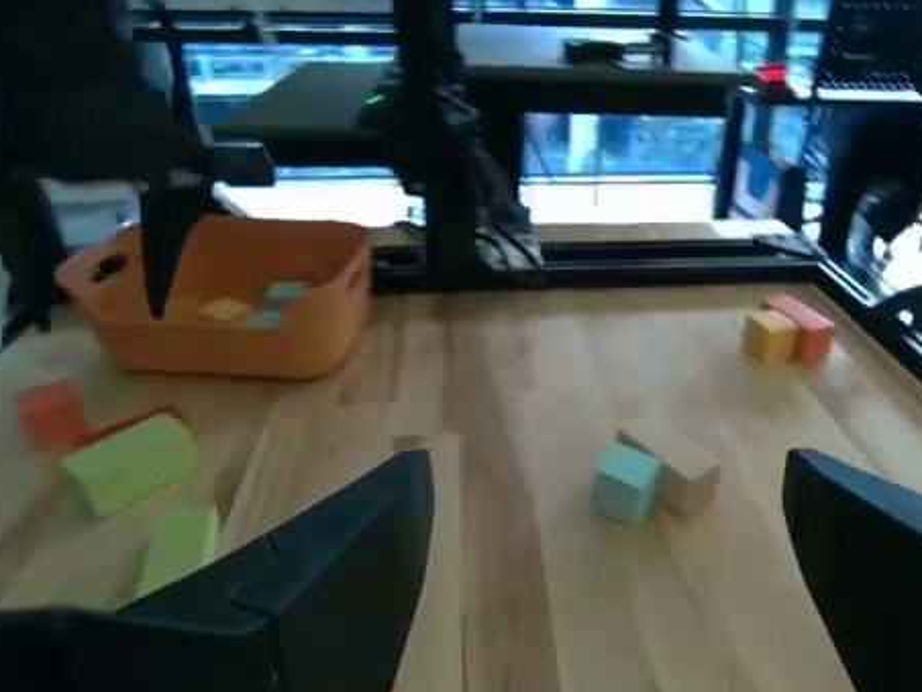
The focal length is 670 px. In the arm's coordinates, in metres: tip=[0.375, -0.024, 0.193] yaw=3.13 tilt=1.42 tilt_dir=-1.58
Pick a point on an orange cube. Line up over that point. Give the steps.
Orange cube: at (54, 419)
Spot straight below the gripper: below the image
Offset right in the image ≈ -0.320 m
Offset up in the image ≈ 0.254 m
Image right, in the arm's axes = (cos(yaw), sin(yaw)) = (cos(3.13), sin(3.13)) = (-1.000, 0.012)
Image up, in the arm's axes = (-sin(yaw), cos(yaw)) = (-0.012, -1.000)
Move = offset right × image right + offset up × image up = -0.320 × (-1.000, 0.012) + 0.254 × (-0.012, -1.000) = (0.317, -0.258) m
New position = tip + move = (0.375, -0.024) + (0.317, -0.258) = (0.692, -0.282) m
Length of the move = √(0.317² + (-0.258)²) = 0.409 m
Lined up before moving (within 0.02 m)? 0.409 ≥ 0.02, so no
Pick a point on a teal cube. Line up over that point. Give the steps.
Teal cube: at (629, 470)
Spot straight below the gripper: below the image
Offset right in the image ≈ 0.038 m
Offset up in the image ≈ 0.212 m
Image right, in the arm's axes = (cos(yaw), sin(yaw)) = (cos(3.13), sin(3.13)) = (-1.000, 0.012)
Image up, in the arm's axes = (-sin(yaw), cos(yaw)) = (-0.012, -1.000)
Move = offset right × image right + offset up × image up = 0.038 × (-1.000, 0.012) + 0.212 × (-0.012, -1.000) = (-0.041, -0.212) m
New position = tip + move = (0.375, -0.024) + (-0.041, -0.212) = (0.334, -0.236) m
Length of the move = √((-0.041)² + (-0.212)²) = 0.216 m
Lined up before moving (within 0.02 m)? 0.216 ≥ 0.02, so no
